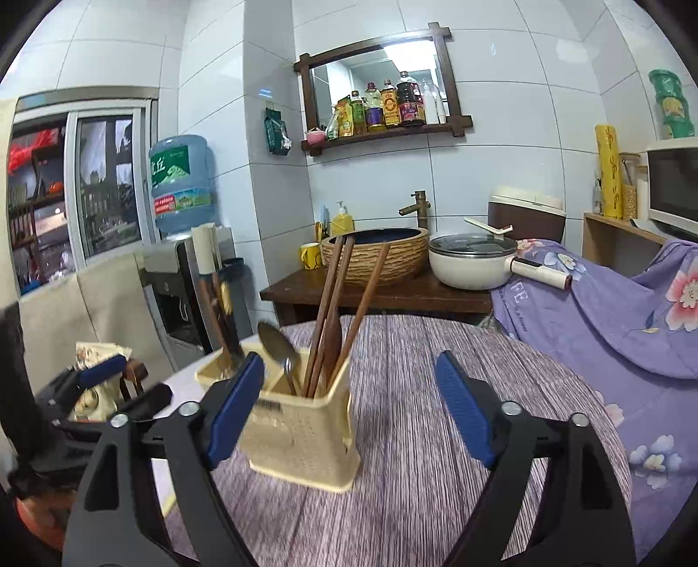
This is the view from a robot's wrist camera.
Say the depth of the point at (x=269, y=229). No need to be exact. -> ~102 centimetres
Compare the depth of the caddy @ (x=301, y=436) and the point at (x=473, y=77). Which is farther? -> the point at (x=473, y=77)
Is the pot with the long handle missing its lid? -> No, its lid is on.
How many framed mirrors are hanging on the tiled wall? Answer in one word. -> One
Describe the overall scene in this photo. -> This is a room with white tiled walls, where a gripper with blue pads reaches over a table with a streaked grey covering. A cream plastic holder full of utensils stands on the table, and behind it are a basin with a faucet, a lidded pot and a framed mirror. A water dispenser stands by a window on the left, and a purple floral cloth is draped on the right.
